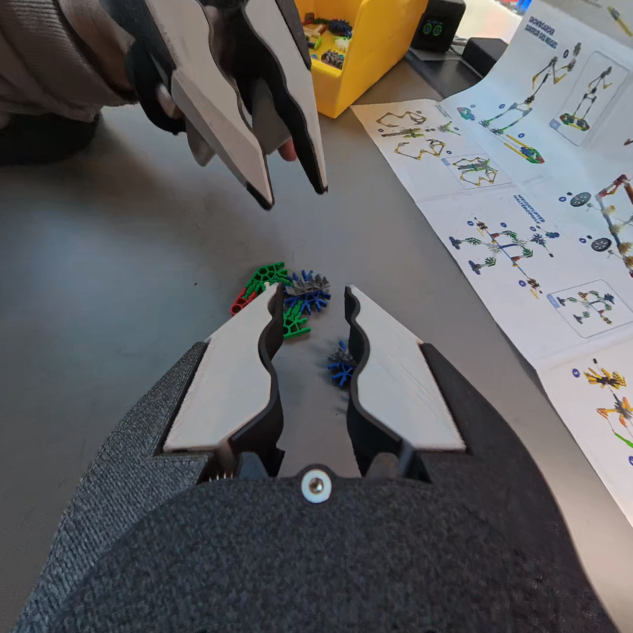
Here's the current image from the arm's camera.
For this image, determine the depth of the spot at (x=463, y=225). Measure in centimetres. 27.1cm
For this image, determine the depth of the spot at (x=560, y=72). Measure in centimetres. 29.8cm
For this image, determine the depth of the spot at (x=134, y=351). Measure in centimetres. 17.4cm
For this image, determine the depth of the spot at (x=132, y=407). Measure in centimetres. 15.9cm
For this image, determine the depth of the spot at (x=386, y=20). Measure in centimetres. 30.0cm
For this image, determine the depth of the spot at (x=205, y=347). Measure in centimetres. 9.3cm
